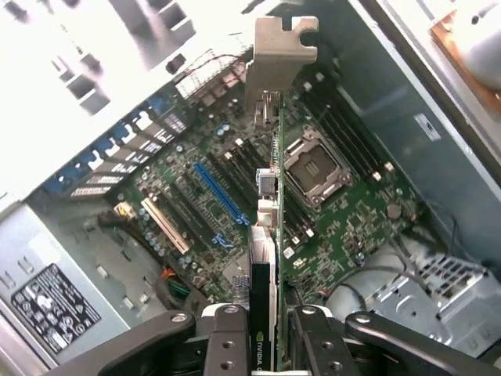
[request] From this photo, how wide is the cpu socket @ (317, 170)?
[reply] About 8.5 cm.
